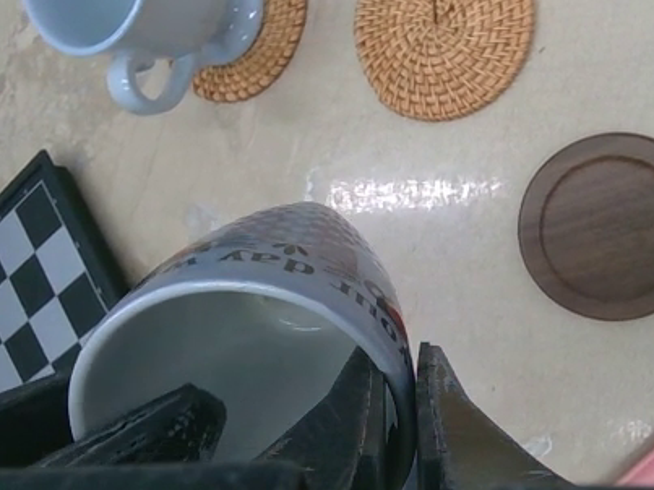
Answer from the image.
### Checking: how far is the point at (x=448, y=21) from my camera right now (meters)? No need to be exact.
Approx. 0.33 meters

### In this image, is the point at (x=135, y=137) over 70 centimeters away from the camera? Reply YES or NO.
NO

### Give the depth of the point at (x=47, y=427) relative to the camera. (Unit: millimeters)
Approx. 135 millimeters

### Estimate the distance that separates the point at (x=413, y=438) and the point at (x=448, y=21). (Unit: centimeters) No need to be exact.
Approx. 26 centimeters

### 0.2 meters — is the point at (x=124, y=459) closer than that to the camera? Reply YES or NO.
YES

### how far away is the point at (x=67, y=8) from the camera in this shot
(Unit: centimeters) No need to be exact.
Approx. 35 centimeters

